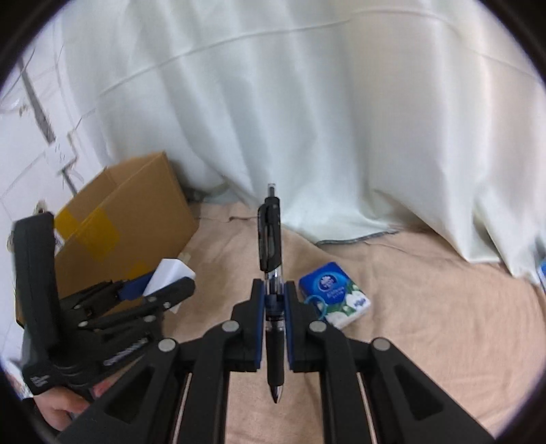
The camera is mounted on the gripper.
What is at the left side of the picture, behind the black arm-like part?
A brown cardboard box
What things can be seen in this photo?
A pen, a cardboard box, a small blue and green box, a white object, a curtain, a cloth and a gripper
Not the pixel distance, the real one: how far is the black click pen near (271, 273) from the spot at pixel (157, 220) in meters? Round it. Tell me briefly.
That's roughly 0.25 meters.
Quick one: depth of the black click pen near (271, 273) in meters? Round it. Tell me briefly.
Around 0.11 meters.
Camera distance of the spot at pixel (251, 265) in meters? Round it. Tell me briefly.
It's roughly 0.29 meters from the lens.
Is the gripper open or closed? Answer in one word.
Closed
